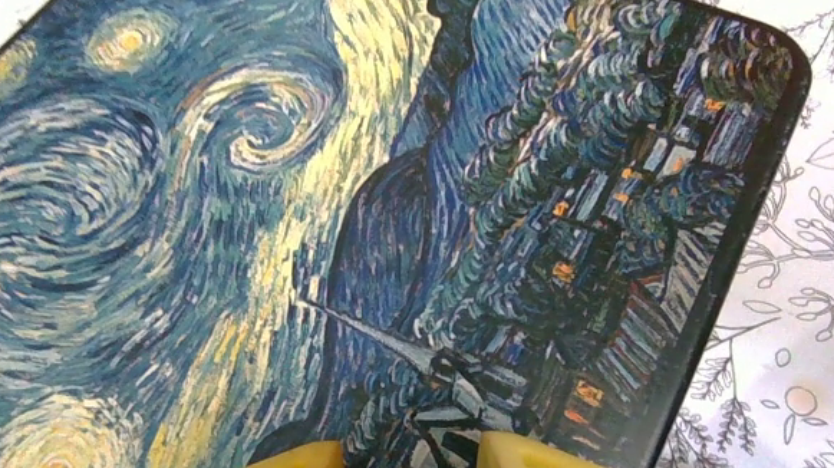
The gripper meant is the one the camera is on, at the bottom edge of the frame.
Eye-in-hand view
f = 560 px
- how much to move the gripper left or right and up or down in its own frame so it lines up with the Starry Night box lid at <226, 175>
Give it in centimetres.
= 4.1 to the left and 3.5 up
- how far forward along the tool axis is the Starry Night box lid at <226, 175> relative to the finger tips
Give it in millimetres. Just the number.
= 50
